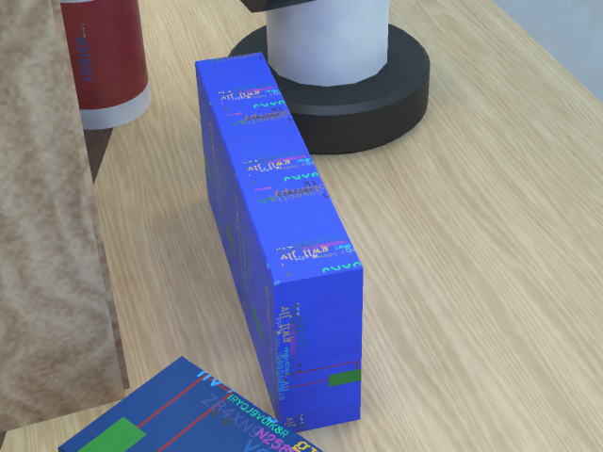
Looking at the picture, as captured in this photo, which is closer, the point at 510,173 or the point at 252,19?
the point at 510,173

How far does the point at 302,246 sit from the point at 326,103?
212 mm

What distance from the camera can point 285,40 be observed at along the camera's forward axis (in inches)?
24.04

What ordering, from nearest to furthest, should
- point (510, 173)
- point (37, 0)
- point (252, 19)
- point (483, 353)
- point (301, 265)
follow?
point (37, 0) → point (301, 265) → point (483, 353) → point (510, 173) → point (252, 19)

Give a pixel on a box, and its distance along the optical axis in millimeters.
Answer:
(282, 245), 408 millimeters

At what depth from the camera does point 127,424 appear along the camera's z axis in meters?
0.413

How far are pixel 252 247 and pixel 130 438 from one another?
0.094 m

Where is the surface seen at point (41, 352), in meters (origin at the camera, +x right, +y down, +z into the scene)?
(-0.111, 0.054, 0.432)

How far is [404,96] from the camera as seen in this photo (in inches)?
24.14

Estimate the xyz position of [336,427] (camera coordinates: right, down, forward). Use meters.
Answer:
(0.016, 0.090, 0.448)

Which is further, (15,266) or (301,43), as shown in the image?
(301,43)

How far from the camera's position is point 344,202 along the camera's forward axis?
1.908 feet

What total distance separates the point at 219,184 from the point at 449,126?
0.190 metres

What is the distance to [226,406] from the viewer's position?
0.420m

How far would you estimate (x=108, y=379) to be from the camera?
45.4 cm

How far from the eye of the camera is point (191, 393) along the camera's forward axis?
426 mm

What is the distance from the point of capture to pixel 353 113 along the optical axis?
1.968 feet

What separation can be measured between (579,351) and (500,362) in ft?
0.128
